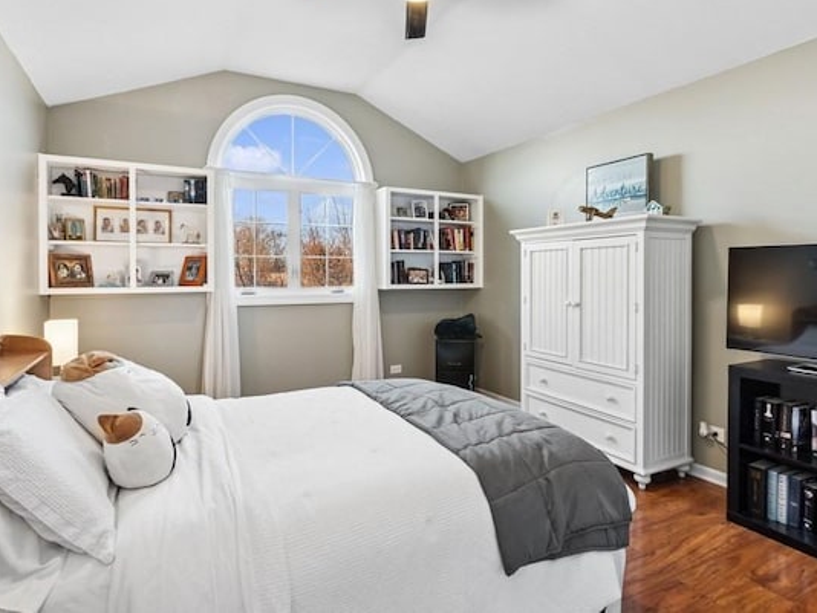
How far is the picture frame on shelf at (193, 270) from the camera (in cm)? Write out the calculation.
Edges: (192, 254), (192, 286)
Actual span ≈ 24.3 cm
Apparent span = 286 - 254 = 32 px
Focal length ≈ 470 px
Depth = focal length × actual span / apparent span = 470 × 24.3 / 32 = 356.9 cm
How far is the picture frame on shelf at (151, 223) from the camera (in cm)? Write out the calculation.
Edges: (135, 225), (171, 225)
Actual span ≈ 26.6 cm
Apparent span = 171 - 135 = 36 px
Depth = focal length × actual span / apparent span = 470 × 26.6 / 36 = 347.3 cm
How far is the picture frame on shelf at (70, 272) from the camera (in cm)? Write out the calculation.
Edges: (48, 270), (92, 270)
Actual span ≈ 30.4 cm
Apparent span = 92 - 48 = 44 px
Depth = focal length × actual span / apparent span = 470 × 30.4 / 44 = 324.7 cm
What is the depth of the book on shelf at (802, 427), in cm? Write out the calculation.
Edges: (801, 403), (800, 459)
Actual span ≈ 26.6 cm
Apparent span = √((801 - 800)² + (459 - 403)²) = 56 px
Depth = focal length × actual span / apparent span = 470 × 26.6 / 56 = 223.2 cm
